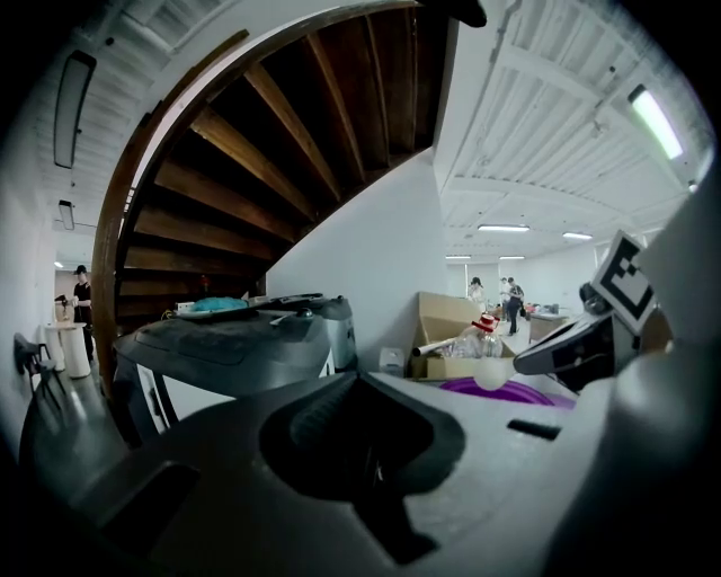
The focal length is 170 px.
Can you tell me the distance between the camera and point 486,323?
0.695 meters

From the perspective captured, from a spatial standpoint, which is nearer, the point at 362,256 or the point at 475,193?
the point at 362,256

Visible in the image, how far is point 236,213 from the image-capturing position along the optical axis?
831 millimetres

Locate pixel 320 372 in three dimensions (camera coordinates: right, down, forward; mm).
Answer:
(-89, 201, 378)

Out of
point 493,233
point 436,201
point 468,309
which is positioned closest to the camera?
point 468,309

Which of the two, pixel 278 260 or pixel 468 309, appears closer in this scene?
pixel 468 309

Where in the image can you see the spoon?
[491,379]

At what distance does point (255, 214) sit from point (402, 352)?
4.599 feet

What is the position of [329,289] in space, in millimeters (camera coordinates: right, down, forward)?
(-247, 3, 1478)

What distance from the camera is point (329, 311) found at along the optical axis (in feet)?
3.141

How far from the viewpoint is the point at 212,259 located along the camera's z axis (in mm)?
1060

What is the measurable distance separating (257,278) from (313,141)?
4.398 feet

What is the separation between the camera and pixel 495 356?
65.5cm

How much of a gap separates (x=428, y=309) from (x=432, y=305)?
0.045 m

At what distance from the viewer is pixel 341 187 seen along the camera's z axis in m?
1.366

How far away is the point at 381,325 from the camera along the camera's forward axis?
1436 millimetres

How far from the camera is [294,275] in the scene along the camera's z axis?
151.8 cm

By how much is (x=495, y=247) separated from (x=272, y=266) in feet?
19.422
